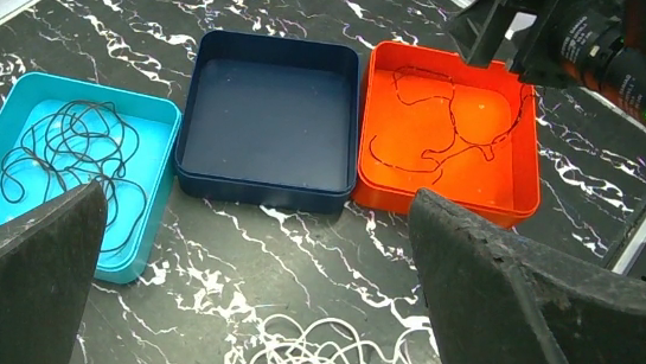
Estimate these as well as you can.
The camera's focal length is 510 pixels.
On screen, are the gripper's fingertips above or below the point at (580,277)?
above
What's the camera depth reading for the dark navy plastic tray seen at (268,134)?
59.0 cm
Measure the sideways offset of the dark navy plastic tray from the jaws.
right: 1.1 cm
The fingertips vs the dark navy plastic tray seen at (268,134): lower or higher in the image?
lower
